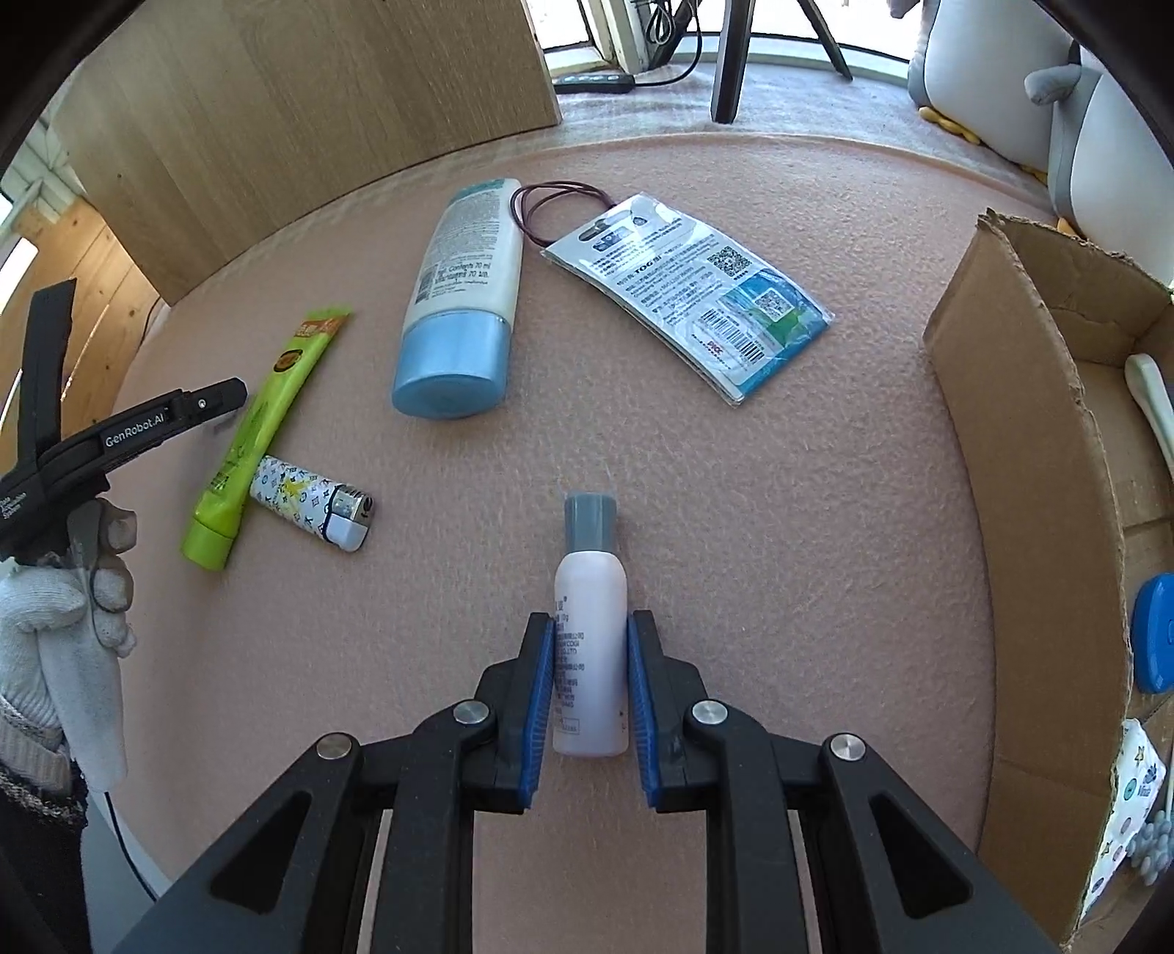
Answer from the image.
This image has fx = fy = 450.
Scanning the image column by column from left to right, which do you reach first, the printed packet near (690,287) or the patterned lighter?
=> the patterned lighter
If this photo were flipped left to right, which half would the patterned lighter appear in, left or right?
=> right
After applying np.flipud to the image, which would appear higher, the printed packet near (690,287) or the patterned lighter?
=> the patterned lighter
